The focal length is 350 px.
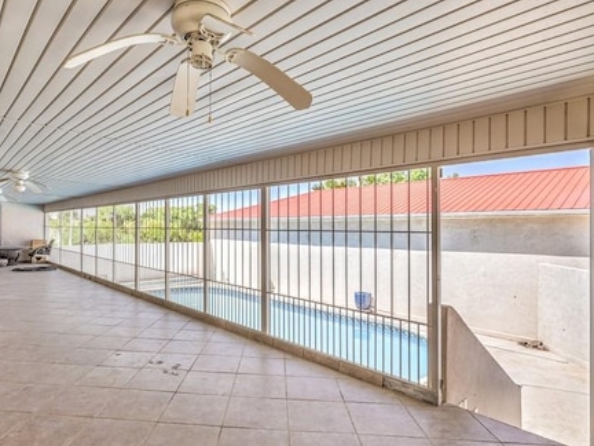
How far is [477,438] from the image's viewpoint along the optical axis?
2.70m

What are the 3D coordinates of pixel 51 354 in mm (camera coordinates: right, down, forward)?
(-2866, 1533, 3630)

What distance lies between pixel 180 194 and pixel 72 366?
3.48 metres

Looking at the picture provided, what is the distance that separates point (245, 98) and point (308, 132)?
1052 mm

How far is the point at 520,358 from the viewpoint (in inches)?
248

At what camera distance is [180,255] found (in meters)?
6.42

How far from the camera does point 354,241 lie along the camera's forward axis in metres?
4.38

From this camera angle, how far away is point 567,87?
2.63 metres

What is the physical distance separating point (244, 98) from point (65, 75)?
122cm

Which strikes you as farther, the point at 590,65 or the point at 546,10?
the point at 590,65

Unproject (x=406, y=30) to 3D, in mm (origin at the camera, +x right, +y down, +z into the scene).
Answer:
(510, -927, 1876)

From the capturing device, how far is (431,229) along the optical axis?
3422 mm

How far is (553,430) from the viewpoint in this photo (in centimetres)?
468

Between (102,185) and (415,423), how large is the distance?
711 centimetres

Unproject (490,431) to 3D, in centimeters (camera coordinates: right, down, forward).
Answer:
(143, 159, 280)

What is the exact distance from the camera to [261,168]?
4.84 metres

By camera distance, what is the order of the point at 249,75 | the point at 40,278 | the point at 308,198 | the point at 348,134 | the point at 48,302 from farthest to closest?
the point at 40,278, the point at 48,302, the point at 308,198, the point at 348,134, the point at 249,75

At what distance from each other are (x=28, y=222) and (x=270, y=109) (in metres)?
14.1

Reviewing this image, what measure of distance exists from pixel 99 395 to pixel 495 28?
3.74 metres

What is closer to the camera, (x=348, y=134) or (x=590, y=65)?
(x=590, y=65)

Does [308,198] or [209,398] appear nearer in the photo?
[209,398]

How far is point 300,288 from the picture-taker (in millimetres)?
4720

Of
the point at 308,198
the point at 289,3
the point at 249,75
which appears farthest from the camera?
the point at 308,198
